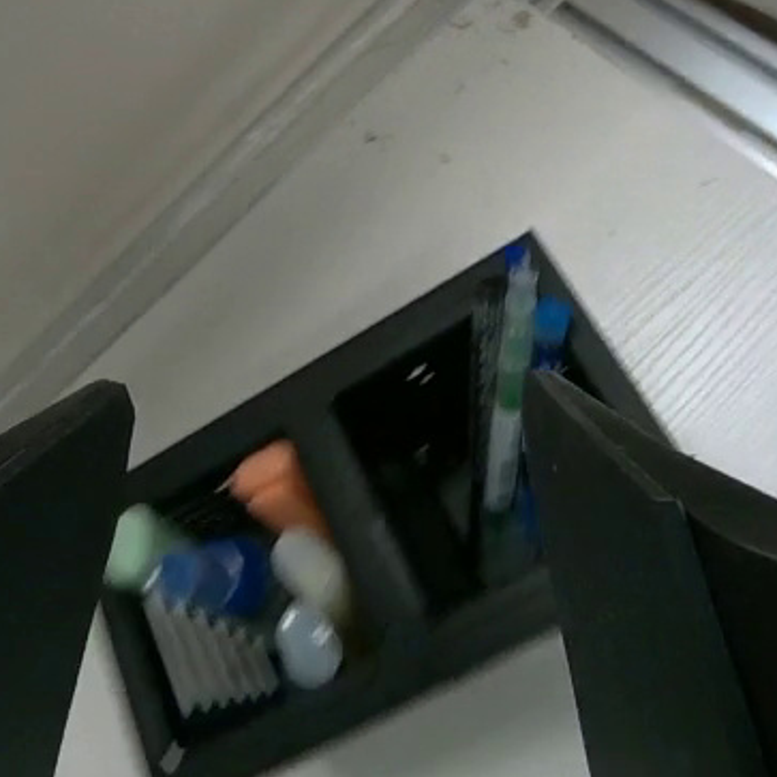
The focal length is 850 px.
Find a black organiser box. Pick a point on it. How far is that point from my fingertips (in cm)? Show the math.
Where the fingertips would meet: pixel (325, 396), depth ~ 14.9 cm
Black organiser box: pixel (373, 414), depth ~ 30.1 cm
Ahead = object depth - fingertip depth = 30.1 - 14.9 = 15.2 cm
Right of the fingertips ~ 1.2 cm
Down from the fingertips ~ 2.6 cm
Distance = sqrt(ahead**2 + right**2 + down**2) = sqrt(15.2**2 + 1.2**2 + 2.6**2) = 15.5 cm
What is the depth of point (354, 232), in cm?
44.3
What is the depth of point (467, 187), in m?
0.429
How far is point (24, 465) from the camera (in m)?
0.103
